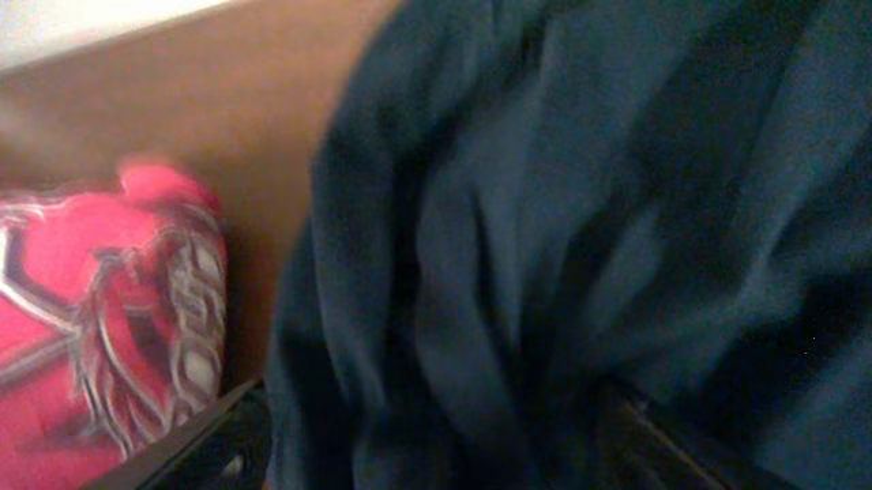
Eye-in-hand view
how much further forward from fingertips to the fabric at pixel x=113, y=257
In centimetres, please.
Approximately 8.3 cm
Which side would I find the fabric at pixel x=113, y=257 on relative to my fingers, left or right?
Left
